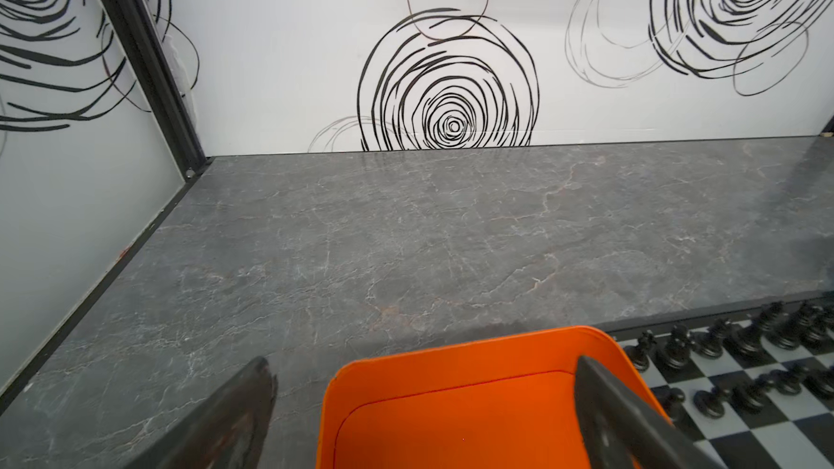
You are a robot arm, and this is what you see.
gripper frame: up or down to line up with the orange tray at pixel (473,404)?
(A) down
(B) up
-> (A) down
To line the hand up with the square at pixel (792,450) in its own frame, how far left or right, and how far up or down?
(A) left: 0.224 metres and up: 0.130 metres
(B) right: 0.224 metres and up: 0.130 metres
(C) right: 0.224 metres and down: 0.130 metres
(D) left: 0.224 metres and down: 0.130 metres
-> (C) right: 0.224 metres and down: 0.130 metres
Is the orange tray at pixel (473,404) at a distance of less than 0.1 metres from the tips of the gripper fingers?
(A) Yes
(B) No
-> (B) No
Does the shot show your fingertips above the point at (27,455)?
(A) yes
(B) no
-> (A) yes
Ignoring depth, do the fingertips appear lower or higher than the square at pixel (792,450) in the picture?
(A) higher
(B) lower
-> (A) higher
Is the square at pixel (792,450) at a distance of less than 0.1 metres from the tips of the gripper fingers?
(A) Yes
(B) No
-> (B) No
